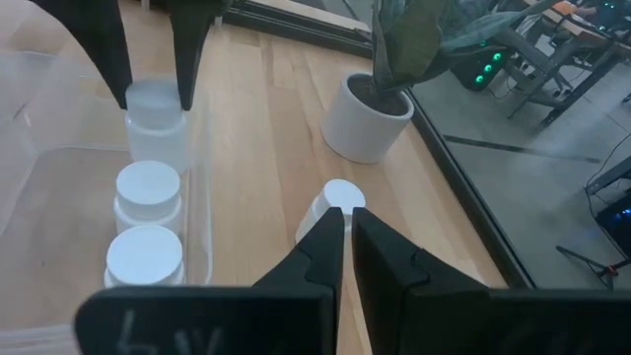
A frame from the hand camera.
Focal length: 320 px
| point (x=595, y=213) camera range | 256 centimeters |
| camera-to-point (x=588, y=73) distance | 318 centimeters |
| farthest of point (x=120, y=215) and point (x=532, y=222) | point (x=532, y=222) |
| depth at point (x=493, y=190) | 231 centimeters |
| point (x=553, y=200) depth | 249 centimeters |
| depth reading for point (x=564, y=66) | 326 centimeters |
